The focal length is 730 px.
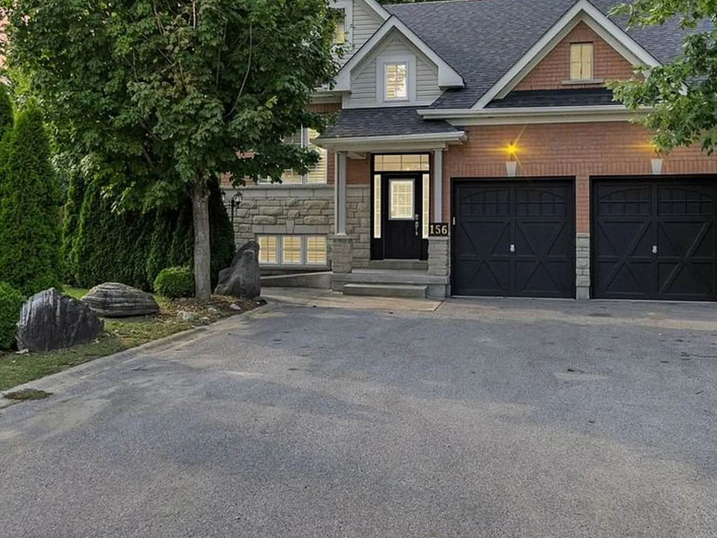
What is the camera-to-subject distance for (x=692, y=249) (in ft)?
48.4

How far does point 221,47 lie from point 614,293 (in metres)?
9.35

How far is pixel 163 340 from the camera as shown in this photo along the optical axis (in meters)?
9.19

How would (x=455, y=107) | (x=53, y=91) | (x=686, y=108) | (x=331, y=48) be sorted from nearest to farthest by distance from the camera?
(x=686, y=108) < (x=53, y=91) < (x=331, y=48) < (x=455, y=107)

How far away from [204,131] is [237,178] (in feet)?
5.36

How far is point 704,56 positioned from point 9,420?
26.8 ft

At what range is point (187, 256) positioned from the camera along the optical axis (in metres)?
14.0

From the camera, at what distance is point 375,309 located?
1276 cm

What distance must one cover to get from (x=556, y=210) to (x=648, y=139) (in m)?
2.27

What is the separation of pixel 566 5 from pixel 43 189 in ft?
50.0

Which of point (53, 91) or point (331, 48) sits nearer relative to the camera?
point (53, 91)

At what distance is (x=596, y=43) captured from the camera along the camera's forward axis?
1510 cm

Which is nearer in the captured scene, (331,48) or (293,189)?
(331,48)

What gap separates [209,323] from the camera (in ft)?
35.1

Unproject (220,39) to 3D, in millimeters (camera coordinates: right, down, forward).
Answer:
(-2034, -3387, 10285)

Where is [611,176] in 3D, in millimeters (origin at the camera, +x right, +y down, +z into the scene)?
(5100, -1949, 14851)

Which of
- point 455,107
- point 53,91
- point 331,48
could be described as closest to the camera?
point 53,91

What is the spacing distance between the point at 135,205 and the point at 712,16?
9.26 metres

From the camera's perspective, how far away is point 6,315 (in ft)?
25.8

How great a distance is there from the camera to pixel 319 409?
20.2 feet

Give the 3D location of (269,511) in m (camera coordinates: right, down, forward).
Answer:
(-0.48, 1.27, 4.10)

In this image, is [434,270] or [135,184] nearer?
[135,184]

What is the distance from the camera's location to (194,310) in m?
11.3
